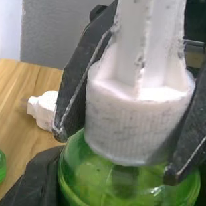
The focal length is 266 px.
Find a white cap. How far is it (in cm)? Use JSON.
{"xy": [144, 39], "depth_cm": 5.3}
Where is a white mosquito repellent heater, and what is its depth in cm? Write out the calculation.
Pixel: (45, 108)
Endpoints: (38, 126), (43, 94)
Span in pixels = √((43 - 38)² + (126 - 94)²) = 32 px
Physical span ≈ 5.1 cm
Depth = focal length · physical span / span in pixels = 266 · 5.1 / 32 = 42.4 cm
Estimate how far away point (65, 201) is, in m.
0.070
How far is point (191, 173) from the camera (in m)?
0.066
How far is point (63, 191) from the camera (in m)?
0.069
